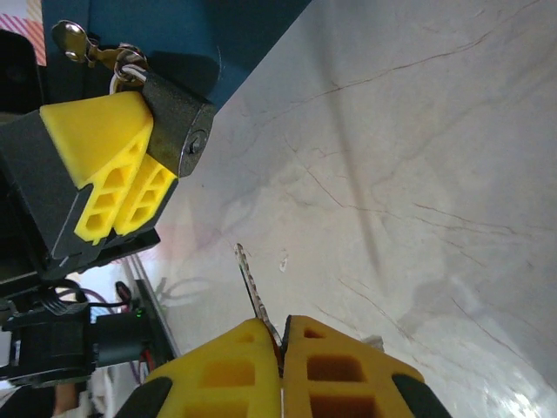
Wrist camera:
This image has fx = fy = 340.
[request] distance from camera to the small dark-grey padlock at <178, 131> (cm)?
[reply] That's 12.7 centimetres.
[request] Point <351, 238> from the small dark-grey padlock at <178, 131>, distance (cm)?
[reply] I'd say 8.0 centimetres.
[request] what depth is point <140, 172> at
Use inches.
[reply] Roughly 5.7 inches.
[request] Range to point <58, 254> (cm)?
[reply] 13.8 centimetres or so.
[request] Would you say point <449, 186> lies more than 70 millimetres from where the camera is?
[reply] Yes.
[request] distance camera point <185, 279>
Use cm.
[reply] Its depth is about 33.3 centimetres.
